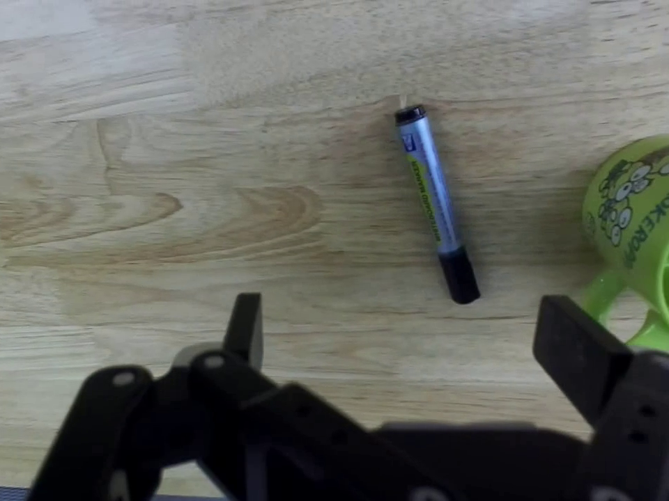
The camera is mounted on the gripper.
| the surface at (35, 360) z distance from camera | 0.402 m. |
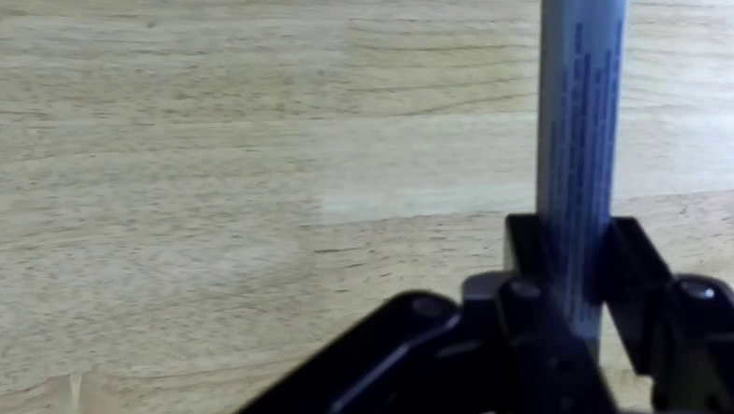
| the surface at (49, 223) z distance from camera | 0.300 m. |
